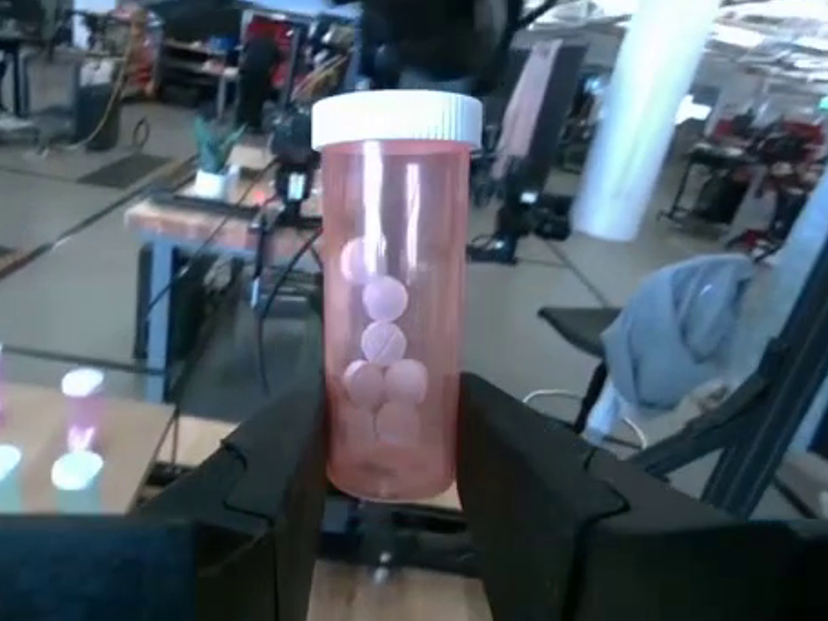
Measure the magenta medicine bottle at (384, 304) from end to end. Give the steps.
Physical span ≈ 6.5 cm
Opposite edges: (373, 497), (398, 92)
Span in pixels = sqrt((398 - 373)^2 + (497 - 92)^2) = 406 px
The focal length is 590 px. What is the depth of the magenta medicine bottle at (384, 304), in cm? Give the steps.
Depth = focal length * physical span / span in pixels = 590 * 6.5 / 406 = 9.4 cm
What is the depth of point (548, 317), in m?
2.150
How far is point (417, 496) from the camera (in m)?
0.099
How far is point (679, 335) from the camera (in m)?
1.747
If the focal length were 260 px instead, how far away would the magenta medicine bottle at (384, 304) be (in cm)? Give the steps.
Depth = focal length * physical span / span in pixels = 260 * 6.5 / 406 = 4.2 cm
